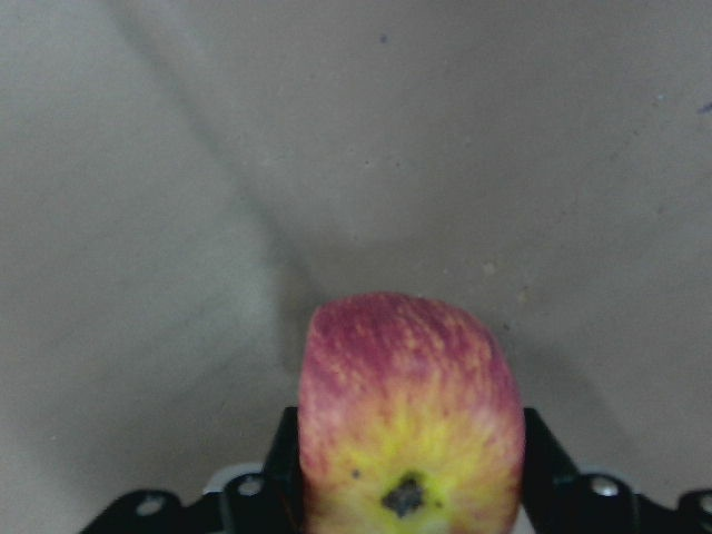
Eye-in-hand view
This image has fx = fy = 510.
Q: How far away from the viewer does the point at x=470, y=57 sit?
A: about 0.153 m
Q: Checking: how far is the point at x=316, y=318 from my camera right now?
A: about 0.133 m
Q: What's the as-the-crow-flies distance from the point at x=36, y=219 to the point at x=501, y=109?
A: about 0.147 m
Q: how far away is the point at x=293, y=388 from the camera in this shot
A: about 0.167 m
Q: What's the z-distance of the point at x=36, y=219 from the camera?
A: about 0.160 m
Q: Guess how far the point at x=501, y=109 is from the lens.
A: about 0.154 m
